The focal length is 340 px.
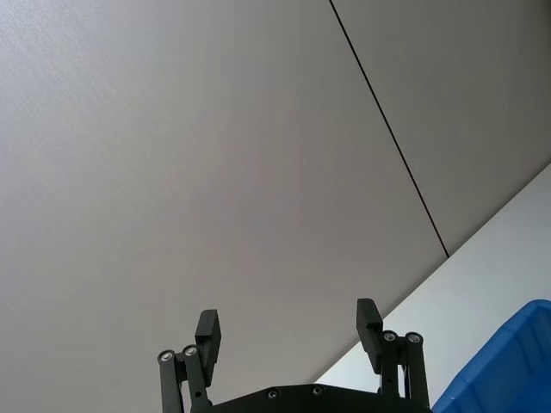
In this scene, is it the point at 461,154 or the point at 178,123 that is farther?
the point at 461,154

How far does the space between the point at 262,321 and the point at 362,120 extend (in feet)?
1.048

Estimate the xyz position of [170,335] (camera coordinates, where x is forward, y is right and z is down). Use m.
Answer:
(0.410, -0.130, 0.163)

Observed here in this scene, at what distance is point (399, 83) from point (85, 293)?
0.513 meters

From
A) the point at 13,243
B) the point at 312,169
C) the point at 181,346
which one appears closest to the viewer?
the point at 13,243

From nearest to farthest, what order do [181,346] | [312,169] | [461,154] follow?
[181,346], [312,169], [461,154]

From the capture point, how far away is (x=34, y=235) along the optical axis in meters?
0.351

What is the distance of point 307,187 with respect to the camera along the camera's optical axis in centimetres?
47.1

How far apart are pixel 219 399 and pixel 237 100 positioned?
386 mm

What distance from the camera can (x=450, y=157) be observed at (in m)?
0.570

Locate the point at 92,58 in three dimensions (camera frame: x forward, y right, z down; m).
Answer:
(0.364, -0.200, -0.155)

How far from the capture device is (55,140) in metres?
0.355

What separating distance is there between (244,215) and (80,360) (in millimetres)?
247

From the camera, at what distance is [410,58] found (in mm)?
524

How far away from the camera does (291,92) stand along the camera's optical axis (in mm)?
454

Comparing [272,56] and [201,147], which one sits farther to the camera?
[272,56]

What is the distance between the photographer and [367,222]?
513 millimetres

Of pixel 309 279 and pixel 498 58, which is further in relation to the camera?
pixel 498 58

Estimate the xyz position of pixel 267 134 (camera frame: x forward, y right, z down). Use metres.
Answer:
(0.444, -0.013, -0.087)

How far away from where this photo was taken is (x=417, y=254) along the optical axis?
0.556 metres

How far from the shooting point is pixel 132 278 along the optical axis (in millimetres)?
390

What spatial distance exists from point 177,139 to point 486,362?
39.7 centimetres

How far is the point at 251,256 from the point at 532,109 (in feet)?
1.985
